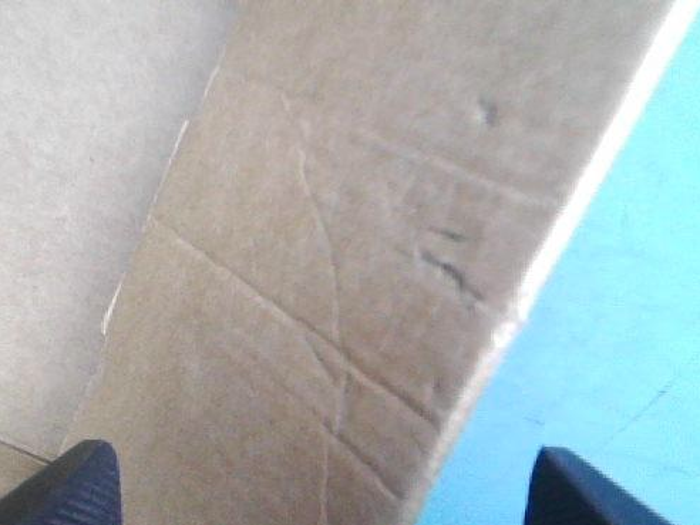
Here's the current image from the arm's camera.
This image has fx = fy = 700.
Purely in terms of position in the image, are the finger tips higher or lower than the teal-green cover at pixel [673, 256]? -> Lower
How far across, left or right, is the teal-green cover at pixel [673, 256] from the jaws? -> Right: 10.3 cm
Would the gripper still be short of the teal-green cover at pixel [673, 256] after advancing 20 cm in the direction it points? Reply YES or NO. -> NO
